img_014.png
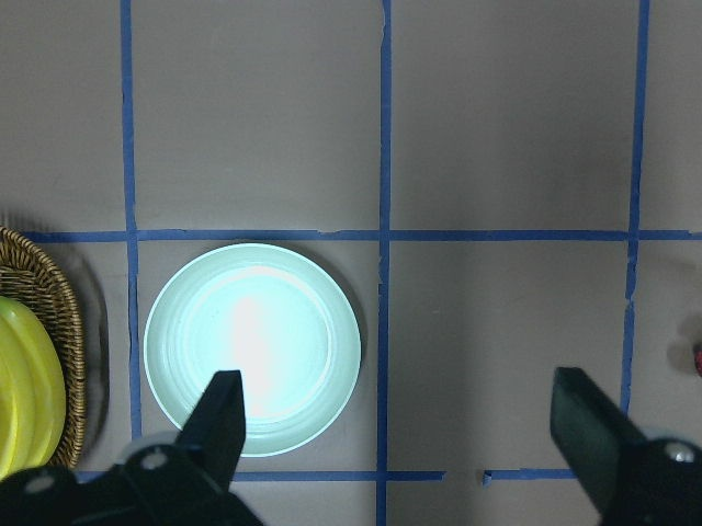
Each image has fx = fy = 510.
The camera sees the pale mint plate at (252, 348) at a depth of 48.6 cm.
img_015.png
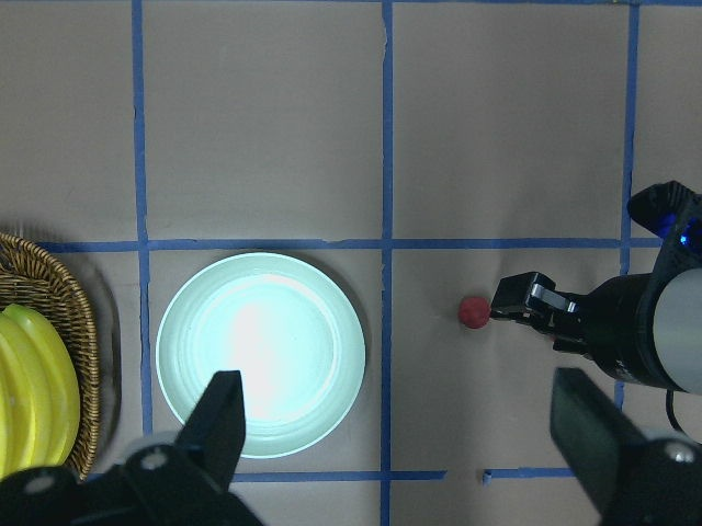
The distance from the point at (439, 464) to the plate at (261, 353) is 21.4 cm.
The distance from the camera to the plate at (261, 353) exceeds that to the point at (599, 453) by 38.6 cm.
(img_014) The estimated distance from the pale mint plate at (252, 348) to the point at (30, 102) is 30.8 cm.
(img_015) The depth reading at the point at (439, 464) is 52.5 cm.
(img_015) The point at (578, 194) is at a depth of 51.0 cm.
